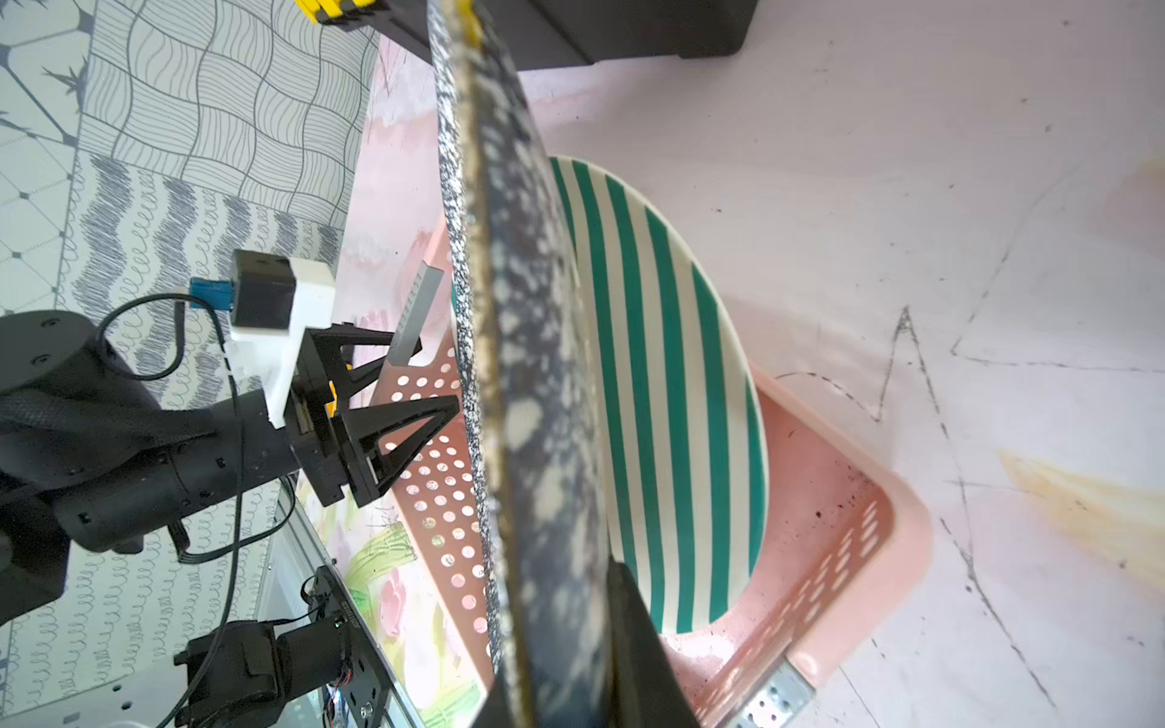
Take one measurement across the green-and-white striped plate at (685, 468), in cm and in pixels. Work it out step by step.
Real size ~ 17.9 cm
Opposite edges: (641, 196), (708, 623)
Apparent size = sqrt((708 - 641)**2 + (623 - 196)**2) = 432 px
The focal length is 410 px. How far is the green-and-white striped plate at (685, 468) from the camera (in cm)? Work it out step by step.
Depth = focal length * real size / apparent size = 410 * 17.9 / 432 = 17.0 cm
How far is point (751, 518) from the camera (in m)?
0.156
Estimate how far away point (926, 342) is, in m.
0.180
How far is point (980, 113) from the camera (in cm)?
17.4
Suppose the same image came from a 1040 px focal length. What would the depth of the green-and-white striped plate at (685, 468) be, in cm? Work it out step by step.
Depth = focal length * real size / apparent size = 1040 * 17.9 / 432 = 43.1 cm
